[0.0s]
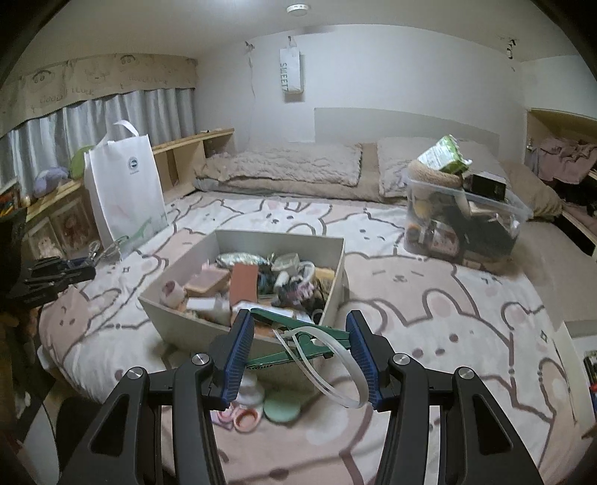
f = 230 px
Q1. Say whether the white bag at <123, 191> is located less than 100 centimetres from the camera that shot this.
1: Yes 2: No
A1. 1

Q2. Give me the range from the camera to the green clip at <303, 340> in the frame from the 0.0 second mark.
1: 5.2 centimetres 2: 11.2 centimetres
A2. 2

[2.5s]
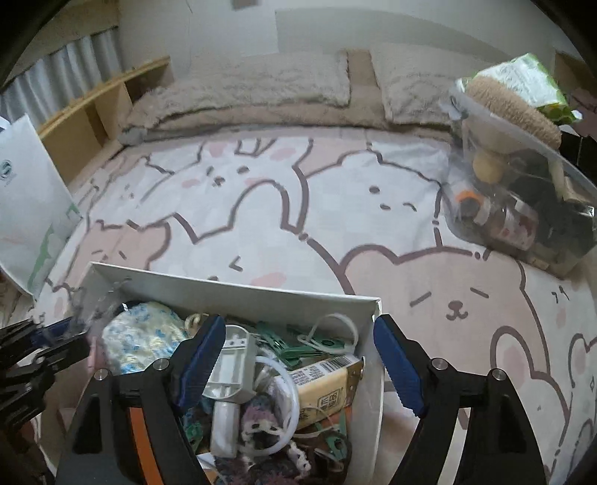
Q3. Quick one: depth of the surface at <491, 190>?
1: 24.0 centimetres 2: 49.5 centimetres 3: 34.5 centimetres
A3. 1

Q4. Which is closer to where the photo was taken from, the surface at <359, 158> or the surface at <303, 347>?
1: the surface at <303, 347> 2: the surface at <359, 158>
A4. 1

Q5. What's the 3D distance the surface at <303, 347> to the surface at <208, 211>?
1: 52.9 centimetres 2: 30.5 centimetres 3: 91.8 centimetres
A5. 2

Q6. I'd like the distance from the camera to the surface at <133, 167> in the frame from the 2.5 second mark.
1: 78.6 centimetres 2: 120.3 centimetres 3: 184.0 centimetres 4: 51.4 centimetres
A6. 4

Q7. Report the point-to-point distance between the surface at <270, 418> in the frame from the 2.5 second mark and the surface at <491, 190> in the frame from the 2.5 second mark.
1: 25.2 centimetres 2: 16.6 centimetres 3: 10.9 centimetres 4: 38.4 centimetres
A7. 4

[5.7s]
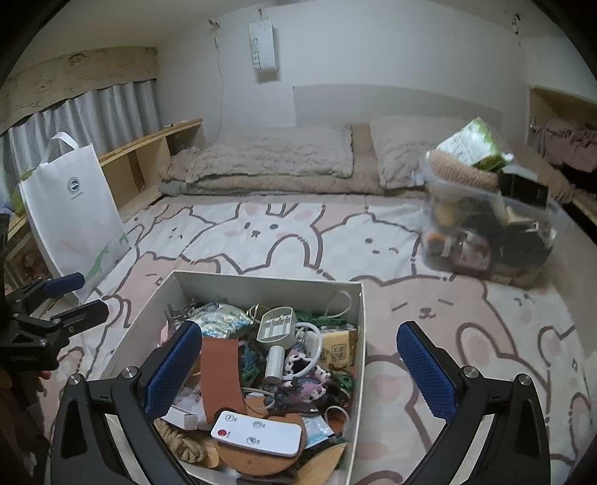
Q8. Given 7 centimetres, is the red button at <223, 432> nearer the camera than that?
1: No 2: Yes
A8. 1

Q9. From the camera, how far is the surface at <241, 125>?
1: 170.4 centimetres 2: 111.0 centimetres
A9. 2

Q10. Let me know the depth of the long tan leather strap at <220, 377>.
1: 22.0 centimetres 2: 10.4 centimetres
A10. 1

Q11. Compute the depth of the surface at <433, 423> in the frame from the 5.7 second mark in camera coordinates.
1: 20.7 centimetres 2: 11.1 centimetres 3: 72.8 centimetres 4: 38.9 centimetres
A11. 1

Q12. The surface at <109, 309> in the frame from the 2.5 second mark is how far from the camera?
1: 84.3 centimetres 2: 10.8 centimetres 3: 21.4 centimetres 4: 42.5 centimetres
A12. 3

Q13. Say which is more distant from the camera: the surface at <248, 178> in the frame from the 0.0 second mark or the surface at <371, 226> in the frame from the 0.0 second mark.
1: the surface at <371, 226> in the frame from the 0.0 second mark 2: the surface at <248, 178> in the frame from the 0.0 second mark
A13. 2

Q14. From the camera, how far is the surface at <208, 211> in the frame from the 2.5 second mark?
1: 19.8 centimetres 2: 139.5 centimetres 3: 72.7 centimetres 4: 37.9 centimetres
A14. 4

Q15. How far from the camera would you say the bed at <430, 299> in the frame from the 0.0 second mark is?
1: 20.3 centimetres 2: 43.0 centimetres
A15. 2

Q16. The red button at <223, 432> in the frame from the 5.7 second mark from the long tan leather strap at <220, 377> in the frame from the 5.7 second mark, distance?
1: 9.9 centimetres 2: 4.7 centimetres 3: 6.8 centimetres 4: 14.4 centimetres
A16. 3

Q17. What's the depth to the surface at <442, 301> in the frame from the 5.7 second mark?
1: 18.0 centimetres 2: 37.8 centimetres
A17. 2

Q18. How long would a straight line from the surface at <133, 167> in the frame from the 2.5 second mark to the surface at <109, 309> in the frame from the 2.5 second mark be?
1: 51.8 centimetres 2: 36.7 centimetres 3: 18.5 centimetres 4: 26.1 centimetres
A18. 1

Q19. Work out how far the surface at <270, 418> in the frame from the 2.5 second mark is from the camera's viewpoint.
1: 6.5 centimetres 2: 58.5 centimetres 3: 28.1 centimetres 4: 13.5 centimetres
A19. 4

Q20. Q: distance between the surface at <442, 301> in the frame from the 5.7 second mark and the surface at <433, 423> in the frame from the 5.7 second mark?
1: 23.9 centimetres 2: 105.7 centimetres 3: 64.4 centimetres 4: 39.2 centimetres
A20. 1

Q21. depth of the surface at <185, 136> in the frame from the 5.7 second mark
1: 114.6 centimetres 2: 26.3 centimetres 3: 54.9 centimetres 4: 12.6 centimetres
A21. 1

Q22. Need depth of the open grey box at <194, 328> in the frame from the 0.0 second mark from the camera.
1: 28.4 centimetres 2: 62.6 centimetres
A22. 1

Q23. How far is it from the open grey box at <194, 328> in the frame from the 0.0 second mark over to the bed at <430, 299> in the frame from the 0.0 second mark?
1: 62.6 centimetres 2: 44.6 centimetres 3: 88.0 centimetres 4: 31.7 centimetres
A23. 2

